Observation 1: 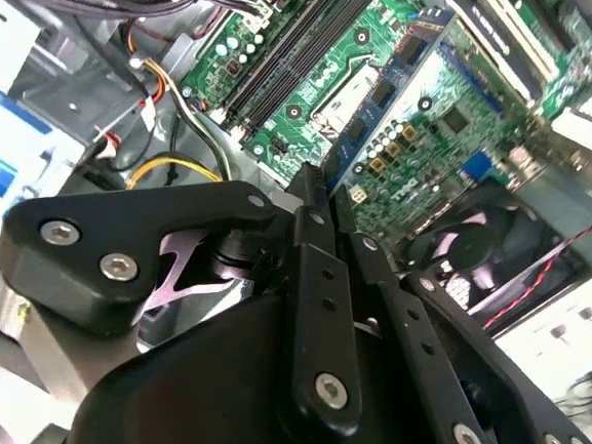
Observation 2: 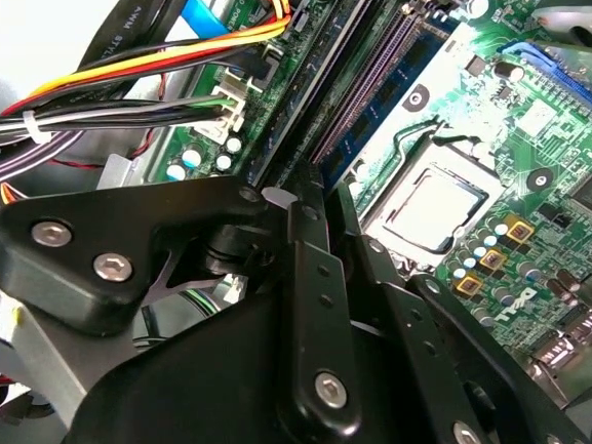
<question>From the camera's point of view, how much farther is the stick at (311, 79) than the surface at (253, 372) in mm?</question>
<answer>Estimated 68 millimeters.</answer>
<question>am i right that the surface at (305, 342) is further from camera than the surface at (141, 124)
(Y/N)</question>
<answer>N</answer>
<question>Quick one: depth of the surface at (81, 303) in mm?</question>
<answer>Around 66 millimeters.</answer>
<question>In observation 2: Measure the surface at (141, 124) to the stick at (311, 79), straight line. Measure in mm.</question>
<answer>The distance is about 58 millimeters.</answer>
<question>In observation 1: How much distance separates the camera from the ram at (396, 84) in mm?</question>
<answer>Estimated at 149 millimeters.</answer>
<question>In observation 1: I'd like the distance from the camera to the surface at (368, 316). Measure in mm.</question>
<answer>I'd estimate 104 millimeters.</answer>
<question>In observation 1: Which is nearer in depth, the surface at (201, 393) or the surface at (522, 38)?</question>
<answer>It looks like the surface at (201, 393) is nearer.</answer>
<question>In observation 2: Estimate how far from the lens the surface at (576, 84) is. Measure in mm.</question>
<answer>Close to 157 millimeters.</answer>
